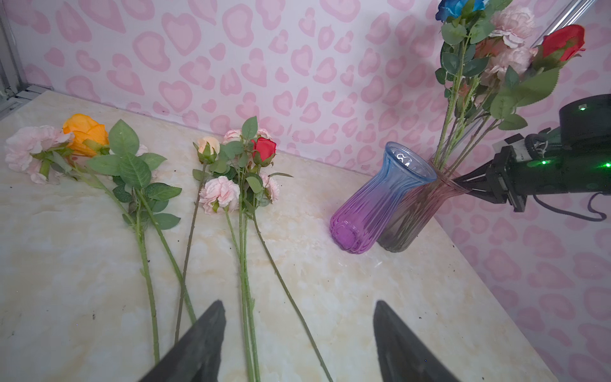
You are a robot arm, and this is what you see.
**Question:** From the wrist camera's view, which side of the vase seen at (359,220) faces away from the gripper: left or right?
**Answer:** right

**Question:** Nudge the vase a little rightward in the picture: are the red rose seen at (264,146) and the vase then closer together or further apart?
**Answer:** further apart

